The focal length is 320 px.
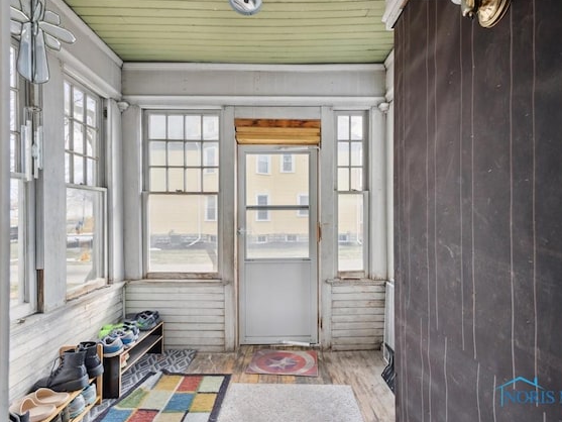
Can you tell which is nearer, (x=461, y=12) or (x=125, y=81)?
(x=461, y=12)

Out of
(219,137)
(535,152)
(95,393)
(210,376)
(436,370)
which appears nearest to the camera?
(535,152)

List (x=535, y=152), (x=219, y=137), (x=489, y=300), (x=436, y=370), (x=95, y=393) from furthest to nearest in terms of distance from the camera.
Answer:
1. (x=219, y=137)
2. (x=95, y=393)
3. (x=436, y=370)
4. (x=489, y=300)
5. (x=535, y=152)

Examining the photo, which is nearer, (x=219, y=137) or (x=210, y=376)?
(x=210, y=376)

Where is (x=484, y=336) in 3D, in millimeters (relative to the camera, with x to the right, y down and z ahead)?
(534, 329, 845)

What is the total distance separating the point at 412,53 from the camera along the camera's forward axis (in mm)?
1264

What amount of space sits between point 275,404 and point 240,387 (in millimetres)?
359

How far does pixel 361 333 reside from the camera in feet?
10.5

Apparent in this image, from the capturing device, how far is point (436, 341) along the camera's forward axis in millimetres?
1081

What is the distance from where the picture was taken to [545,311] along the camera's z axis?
66 centimetres

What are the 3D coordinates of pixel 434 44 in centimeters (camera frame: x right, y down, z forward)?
(52, -56, 109)

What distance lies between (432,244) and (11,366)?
2.31 meters

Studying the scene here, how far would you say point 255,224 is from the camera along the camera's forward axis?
135 inches

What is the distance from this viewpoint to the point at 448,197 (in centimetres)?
101

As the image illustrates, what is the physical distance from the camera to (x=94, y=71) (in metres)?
2.68

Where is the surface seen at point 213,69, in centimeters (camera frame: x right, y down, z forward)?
(-66, -139, 318)

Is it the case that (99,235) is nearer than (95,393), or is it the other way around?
(95,393)

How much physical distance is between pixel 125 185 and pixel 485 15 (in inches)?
124

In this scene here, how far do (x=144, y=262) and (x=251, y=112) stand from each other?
6.06ft

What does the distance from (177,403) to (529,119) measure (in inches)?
102

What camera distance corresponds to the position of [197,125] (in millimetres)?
3286

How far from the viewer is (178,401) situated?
2.34 metres

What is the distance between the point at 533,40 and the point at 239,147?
114 inches
